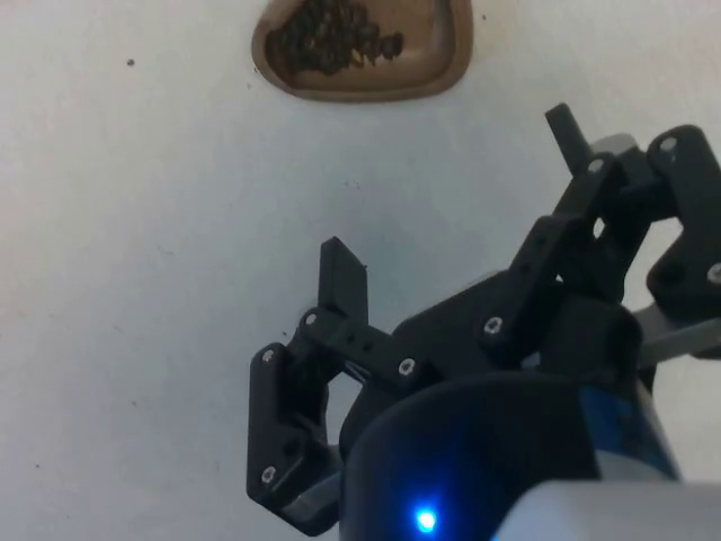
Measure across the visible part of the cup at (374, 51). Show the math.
Real size ~ 9.5 cm
Endpoints: (251, 51), (471, 51)
Size in pixels = 471 - 251 = 220 px
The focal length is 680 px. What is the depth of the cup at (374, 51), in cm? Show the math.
Depth = focal length * real size / size in pixels = 680 * 9.5 / 220 = 29.4 cm
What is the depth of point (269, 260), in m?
0.397
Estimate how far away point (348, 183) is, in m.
0.362
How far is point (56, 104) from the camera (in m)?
0.340
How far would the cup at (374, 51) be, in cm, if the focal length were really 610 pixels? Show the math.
Depth = focal length * real size / size in pixels = 610 * 9.5 / 220 = 26.3 cm
